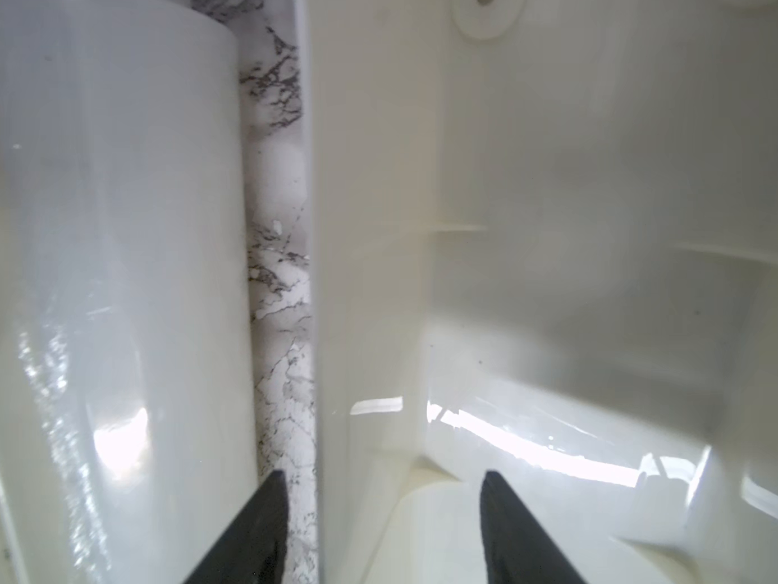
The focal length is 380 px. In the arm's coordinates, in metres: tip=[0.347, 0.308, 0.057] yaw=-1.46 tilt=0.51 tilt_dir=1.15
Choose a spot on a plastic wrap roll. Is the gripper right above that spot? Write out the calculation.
Plastic wrap roll: pixel (109, 78)
Going straight down, the gripper lands at: (443, 411)
Gap right in the image ≈ -0.075 m
Gap up in the image ≈ 0.097 m
Image right, in the arm's axes = (cos(yaw), sin(yaw)) = (cos(-1.46), sin(-1.46)) = (0.111, -0.994)
Image up, in the arm's axes = (-sin(yaw), cos(yaw)) = (0.994, 0.111)
Move = gap right × image right + gap up × image up = -0.075 × (0.111, -0.994) + 0.097 × (0.994, 0.111) = (0.088, 0.085) m
Target = tip + move = (0.347, 0.308) + (0.088, 0.085) = (0.435, 0.393) m
Distance to move = √(0.088² + 0.085²) = 0.122 m
Lined up (within 0.02 m)? 0.122 ≥ 0.02, so no
